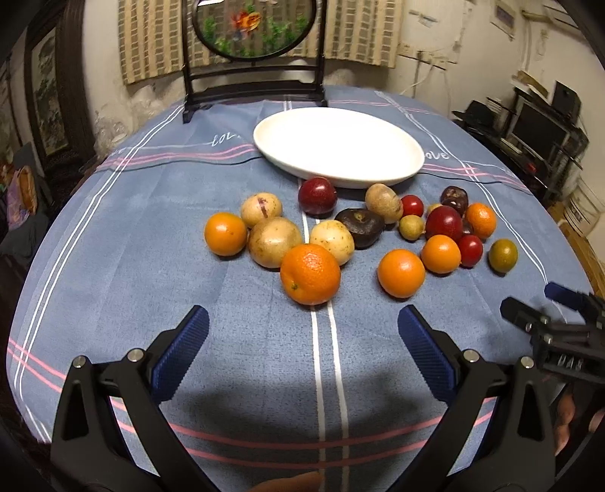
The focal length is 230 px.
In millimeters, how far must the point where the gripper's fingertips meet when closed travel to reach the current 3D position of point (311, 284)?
20

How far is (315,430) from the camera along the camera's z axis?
102 mm

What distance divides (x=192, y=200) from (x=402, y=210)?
0.752 ft

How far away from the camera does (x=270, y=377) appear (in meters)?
0.129

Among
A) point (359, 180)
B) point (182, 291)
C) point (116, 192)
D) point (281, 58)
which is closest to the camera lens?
point (182, 291)

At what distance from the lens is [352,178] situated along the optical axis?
23.3 centimetres

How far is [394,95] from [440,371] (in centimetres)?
82.1

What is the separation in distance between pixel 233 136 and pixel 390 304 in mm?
330

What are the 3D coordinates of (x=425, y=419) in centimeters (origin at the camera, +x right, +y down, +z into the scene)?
(8.0, 11.7, 10.1)

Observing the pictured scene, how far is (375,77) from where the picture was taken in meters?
0.987

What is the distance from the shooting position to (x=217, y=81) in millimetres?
954

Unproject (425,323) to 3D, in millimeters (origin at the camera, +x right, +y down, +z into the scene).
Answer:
(52, 36, 84)

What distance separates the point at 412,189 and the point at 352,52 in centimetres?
94.3

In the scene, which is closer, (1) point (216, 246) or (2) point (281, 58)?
(1) point (216, 246)

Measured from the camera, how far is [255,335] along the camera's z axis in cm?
15.1

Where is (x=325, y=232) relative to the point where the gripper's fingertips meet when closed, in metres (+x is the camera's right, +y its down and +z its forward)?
(0.018, -0.041, 0.047)

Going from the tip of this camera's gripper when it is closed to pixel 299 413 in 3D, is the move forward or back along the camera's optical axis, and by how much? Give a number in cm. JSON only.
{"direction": "back", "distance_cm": 1.9}

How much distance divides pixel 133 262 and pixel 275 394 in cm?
17.9

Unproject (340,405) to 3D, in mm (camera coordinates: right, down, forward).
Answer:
(23, 101, 115)

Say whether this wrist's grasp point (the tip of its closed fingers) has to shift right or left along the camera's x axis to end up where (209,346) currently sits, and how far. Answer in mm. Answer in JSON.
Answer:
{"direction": "left", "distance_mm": 64}

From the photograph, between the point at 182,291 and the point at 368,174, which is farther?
the point at 368,174

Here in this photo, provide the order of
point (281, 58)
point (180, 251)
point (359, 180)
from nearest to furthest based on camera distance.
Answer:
1. point (180, 251)
2. point (359, 180)
3. point (281, 58)

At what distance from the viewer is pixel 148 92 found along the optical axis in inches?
35.22

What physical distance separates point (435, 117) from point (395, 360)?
0.669 metres

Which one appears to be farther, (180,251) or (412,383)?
(180,251)

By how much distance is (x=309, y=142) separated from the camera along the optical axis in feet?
1.134

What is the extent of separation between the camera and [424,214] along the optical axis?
0.815 ft
